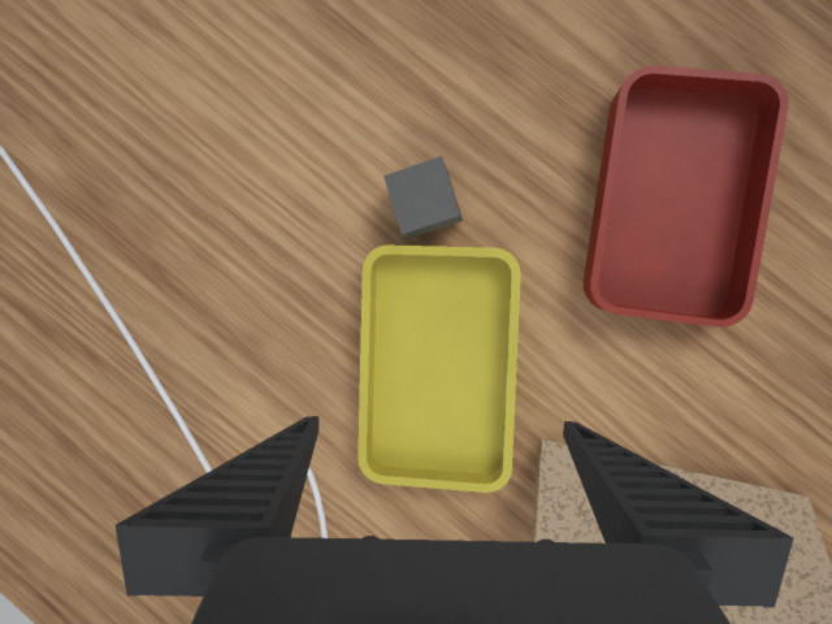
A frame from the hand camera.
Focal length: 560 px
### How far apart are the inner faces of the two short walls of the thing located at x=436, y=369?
137 mm

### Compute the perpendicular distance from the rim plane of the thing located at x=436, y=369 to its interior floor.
17 mm

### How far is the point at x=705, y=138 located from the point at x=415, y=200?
174 mm

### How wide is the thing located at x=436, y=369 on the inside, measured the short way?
84 mm

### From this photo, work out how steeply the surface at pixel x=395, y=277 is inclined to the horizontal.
0°

